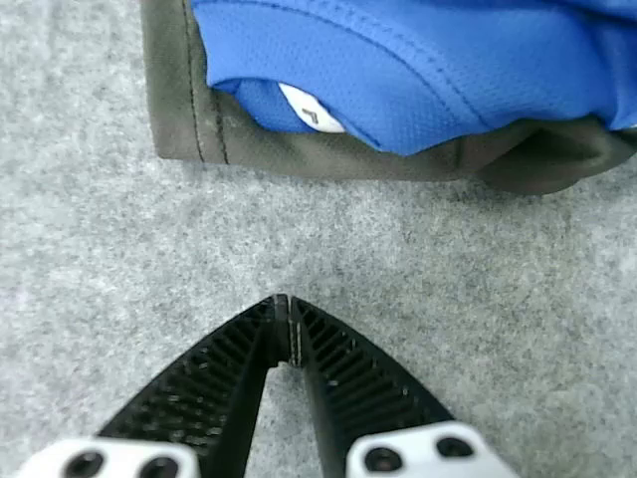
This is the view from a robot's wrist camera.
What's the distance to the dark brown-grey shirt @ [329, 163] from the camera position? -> The depth is 6 inches.
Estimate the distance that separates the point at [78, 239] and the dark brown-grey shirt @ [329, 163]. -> 4 inches or so.
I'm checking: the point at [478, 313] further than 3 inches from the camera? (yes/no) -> Yes
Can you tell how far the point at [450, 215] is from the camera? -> 6 inches or so.
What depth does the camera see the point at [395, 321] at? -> Its depth is about 6 inches.
